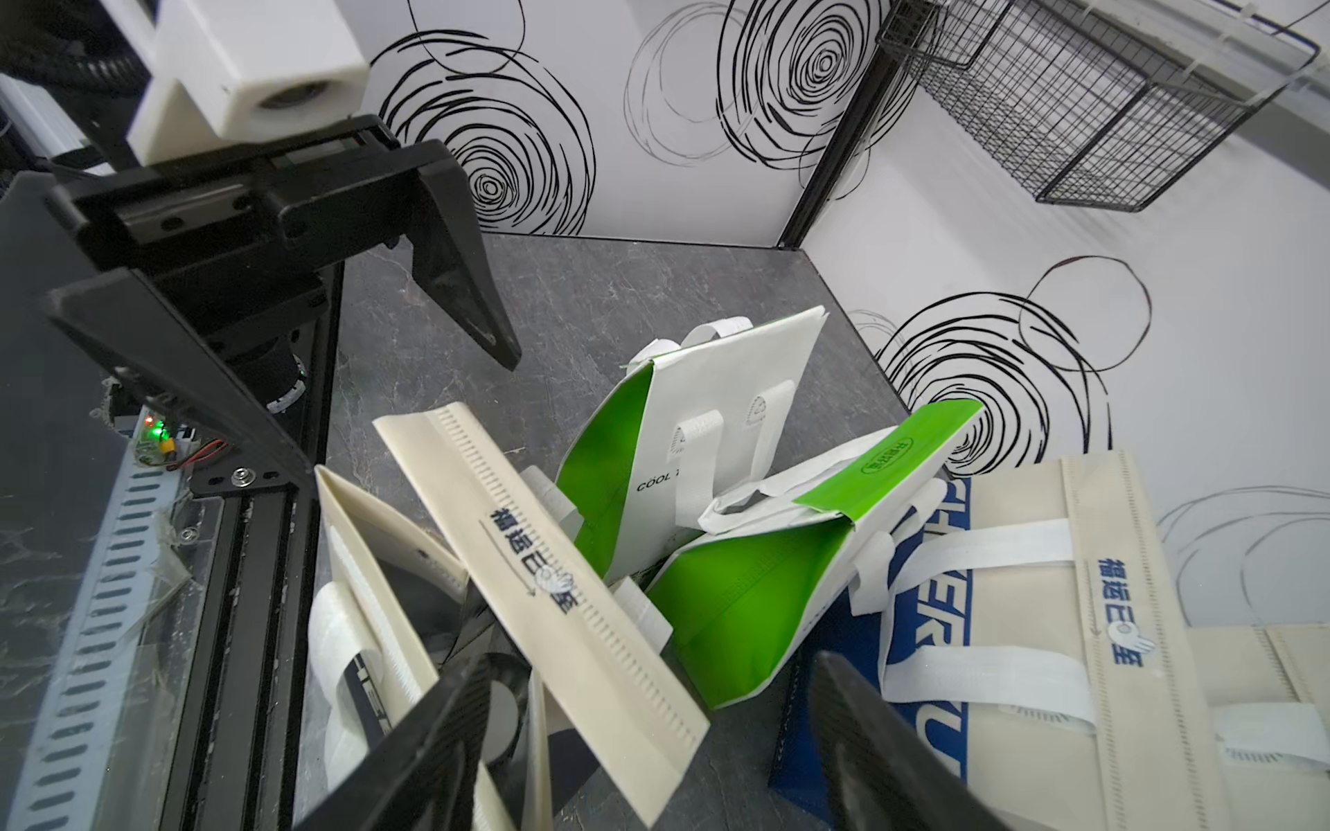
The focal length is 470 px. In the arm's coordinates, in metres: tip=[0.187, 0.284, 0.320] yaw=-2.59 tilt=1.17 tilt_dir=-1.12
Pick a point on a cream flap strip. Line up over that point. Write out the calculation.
Cream flap strip: at (625, 702)
Where the gripper would land: (624, 708)
Error right in the picture: about 0.000 m
Error up in the picture: about 0.002 m
Picture right, in the arm's axes = (cos(yaw), sin(yaw)) = (cos(-2.59), sin(-2.59)) = (-0.852, -0.524)
Picture up, in the arm's axes = (-sin(yaw), cos(yaw)) = (0.524, -0.852)
Move = error right * picture right + error up * picture up = 0.000 * (-0.852, -0.524) + 0.002 * (0.524, -0.852) = (0.001, -0.002) m
Target = tip + move = (0.187, 0.284) + (0.001, -0.002) = (0.188, 0.282) m
Distance to move = sqrt(0.001^2 + (-0.002)^2) = 0.002 m
Lined up before moving (within 0.02 m)? 0.002 < 0.02, so yes
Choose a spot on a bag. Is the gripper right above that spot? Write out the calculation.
Bag: at (681, 437)
Where the gripper would land: (624, 708)
Error right in the picture: about 0.035 m
Error up in the picture: about 0.130 m
Picture right, in the arm's axes = (cos(yaw), sin(yaw)) = (cos(-2.59), sin(-2.59)) = (-0.852, -0.524)
Picture up, in the arm's axes = (-sin(yaw), cos(yaw)) = (0.524, -0.852)
Move = error right * picture right + error up * picture up = 0.035 * (-0.852, -0.524) + 0.130 * (0.524, -0.852) = (0.038, -0.129) m
Target = tip + move = (0.187, 0.284) + (0.038, -0.129) = (0.225, 0.155) m
Distance to move = sqrt(0.038^2 + (-0.129)^2) = 0.134 m
Lined up (within 0.02 m)? 0.134 >= 0.02, so no
